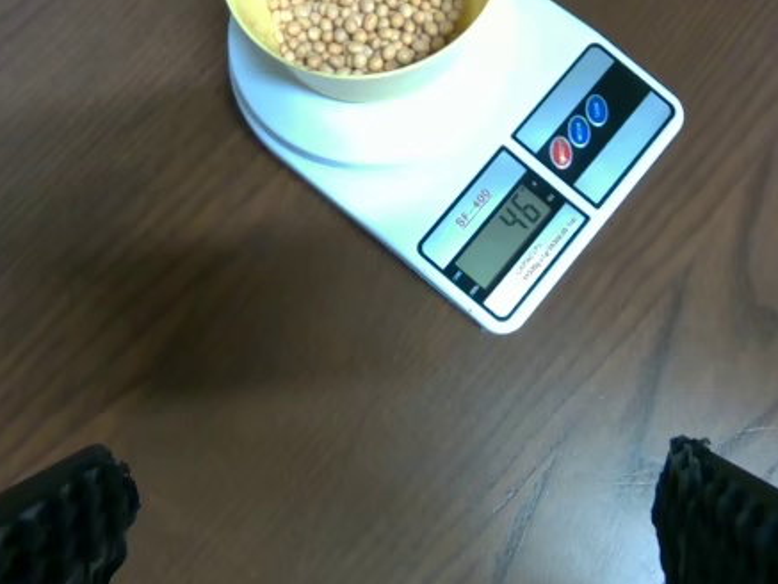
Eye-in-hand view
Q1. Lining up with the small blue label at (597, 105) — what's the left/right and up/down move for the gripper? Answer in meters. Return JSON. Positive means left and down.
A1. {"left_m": -0.10, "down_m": -0.02}

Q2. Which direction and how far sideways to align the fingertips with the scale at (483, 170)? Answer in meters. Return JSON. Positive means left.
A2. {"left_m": -0.04}

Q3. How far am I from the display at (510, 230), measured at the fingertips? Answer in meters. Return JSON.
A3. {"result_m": 0.20}

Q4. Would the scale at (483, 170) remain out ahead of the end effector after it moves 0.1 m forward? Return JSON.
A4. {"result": true}

